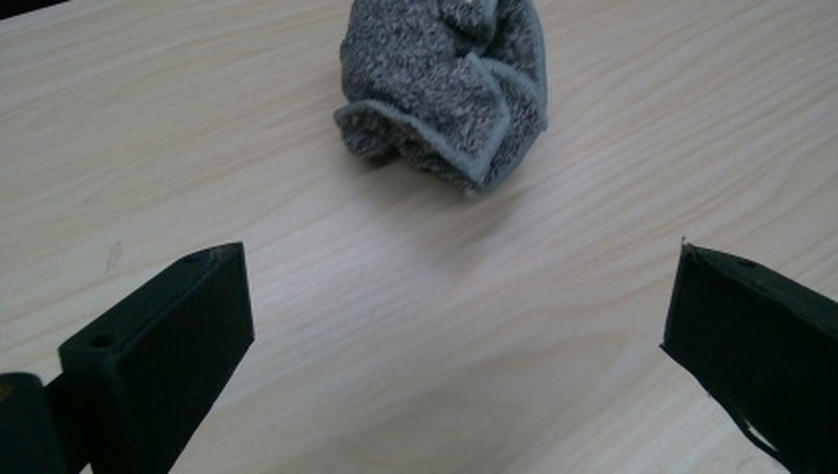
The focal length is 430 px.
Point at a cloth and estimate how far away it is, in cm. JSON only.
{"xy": [445, 87], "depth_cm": 17.2}
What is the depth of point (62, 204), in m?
0.219
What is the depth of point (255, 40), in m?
0.275
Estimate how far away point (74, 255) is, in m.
0.205
